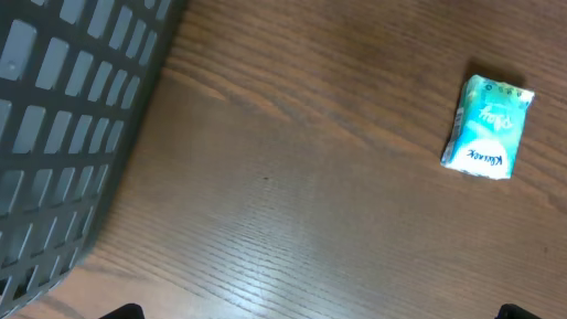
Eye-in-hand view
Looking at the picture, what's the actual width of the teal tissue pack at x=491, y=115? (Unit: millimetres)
Approx. 51 millimeters.
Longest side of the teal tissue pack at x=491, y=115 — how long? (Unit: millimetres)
Approx. 75 millimeters.
